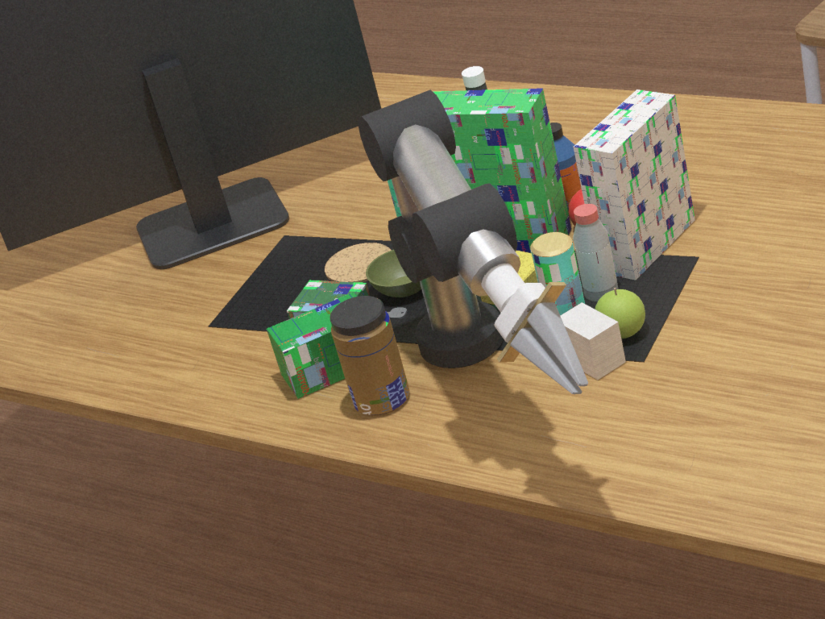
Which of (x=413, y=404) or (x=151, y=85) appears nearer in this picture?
(x=413, y=404)

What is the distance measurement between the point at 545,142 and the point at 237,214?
567 millimetres

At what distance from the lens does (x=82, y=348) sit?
8.256ft

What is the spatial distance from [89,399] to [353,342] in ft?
1.466

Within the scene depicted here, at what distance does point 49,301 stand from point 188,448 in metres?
0.792

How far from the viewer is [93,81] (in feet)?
8.402

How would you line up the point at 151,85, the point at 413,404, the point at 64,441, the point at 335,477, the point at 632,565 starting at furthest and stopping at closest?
the point at 64,441 → the point at 335,477 → the point at 632,565 → the point at 151,85 → the point at 413,404

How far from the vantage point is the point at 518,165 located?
2373 mm

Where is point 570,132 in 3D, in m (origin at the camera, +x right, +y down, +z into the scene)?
(0.243, -0.271, 2.723)

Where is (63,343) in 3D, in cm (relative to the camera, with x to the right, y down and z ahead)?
(-49.9, 4.9, 253.9)

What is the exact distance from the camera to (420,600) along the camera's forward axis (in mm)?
2887

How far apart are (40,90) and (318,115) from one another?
420 mm

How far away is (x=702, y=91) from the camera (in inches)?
161.47

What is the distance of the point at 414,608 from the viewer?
2875 mm

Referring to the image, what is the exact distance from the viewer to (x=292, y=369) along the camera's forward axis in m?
2.267

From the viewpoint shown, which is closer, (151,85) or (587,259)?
(587,259)

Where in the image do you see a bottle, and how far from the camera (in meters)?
(593,253), 2.282 meters

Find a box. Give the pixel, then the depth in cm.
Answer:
(637,179), 229.9 cm

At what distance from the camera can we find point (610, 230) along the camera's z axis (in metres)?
2.320
